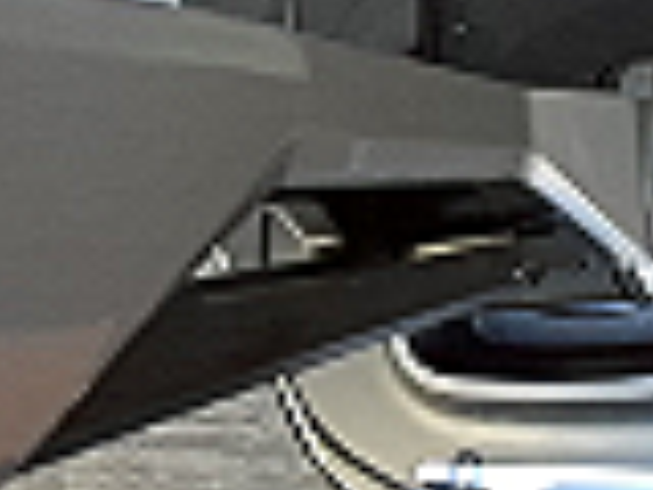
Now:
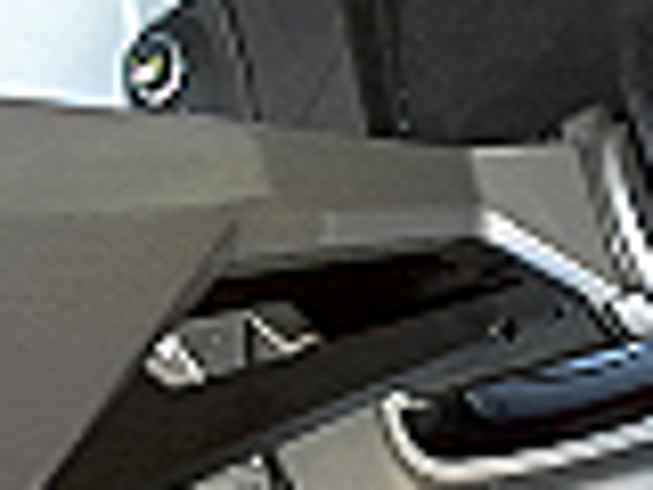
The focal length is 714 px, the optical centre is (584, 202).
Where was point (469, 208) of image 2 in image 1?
[517, 150]
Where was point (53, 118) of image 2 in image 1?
[130, 9]
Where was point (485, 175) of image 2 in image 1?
[538, 118]
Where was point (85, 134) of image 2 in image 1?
[160, 31]
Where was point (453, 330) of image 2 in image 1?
[479, 273]
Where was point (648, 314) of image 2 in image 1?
out of view
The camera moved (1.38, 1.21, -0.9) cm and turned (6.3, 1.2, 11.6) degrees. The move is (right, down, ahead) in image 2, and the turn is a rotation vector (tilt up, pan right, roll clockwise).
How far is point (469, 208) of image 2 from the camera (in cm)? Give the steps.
Same point in image 1: (517, 150)
Lens distortion: small
Without the rotation = (517, 150) rotated by (-6.3, -1.2, -11.6) degrees = (501, 244)
Parallax in y = 244 - 208 = 36 px
Pixels from centre = 244 - 202 = 42 px
Depth = (focal length * move down - pixels from centre * move ahead) / parallax = (714 * 1.21 - 42 * (-0.9)) / 36 = (863.94 - (-37.8)) / 36 = 901.74 / 36 = 25.0 cm
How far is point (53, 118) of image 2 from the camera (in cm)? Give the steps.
Same point in image 1: (130, 9)
Lens distortion: small
Without the rotation = (130, 9) rotated by (-6.3, -1.2, -11.6) degrees = (95, 184)
Parallax in y = 184 - 118 = 66 px
Pixels from centre = 184 - 202 = -18 px
Depth = (focal length * move down - pixels from centre * move ahead) / parallax = (714 * 1.21 - (-18) * (-0.9)) / 66 = (863.94 - 16.2) / 66 = 847.74 / 66 = 12.8 cm
